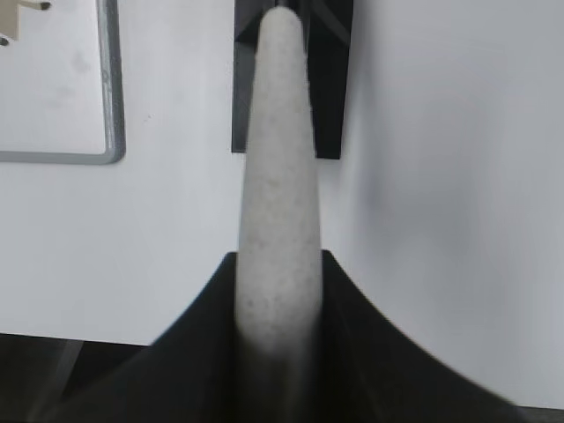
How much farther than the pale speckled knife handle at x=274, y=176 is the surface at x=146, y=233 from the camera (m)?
0.235 m
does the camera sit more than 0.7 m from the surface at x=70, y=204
no
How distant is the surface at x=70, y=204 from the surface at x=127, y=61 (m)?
0.116 m
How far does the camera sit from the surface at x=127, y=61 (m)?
0.303 m
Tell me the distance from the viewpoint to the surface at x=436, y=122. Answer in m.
0.307 m
